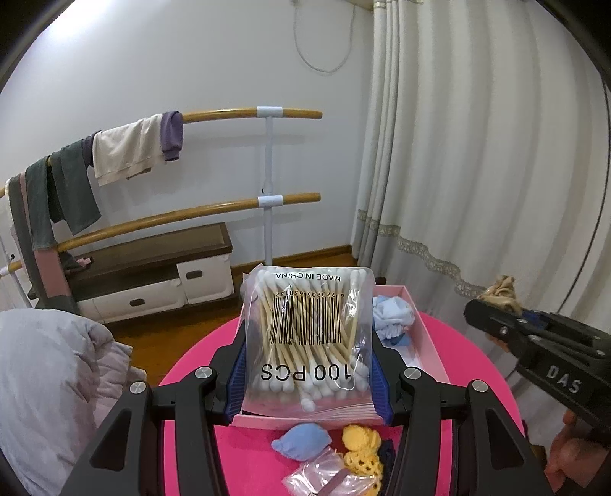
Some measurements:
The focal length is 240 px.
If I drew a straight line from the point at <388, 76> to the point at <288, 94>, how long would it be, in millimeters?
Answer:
Estimated: 628 millimeters.
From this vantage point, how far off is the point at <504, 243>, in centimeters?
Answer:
Depth: 81.5 centimeters.
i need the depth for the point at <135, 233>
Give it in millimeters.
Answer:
About 1231 millimeters.
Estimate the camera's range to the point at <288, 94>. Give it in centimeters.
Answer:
Somewhere near 118.9 centimeters.
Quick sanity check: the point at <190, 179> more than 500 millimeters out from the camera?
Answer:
yes
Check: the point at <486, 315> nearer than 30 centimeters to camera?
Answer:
yes
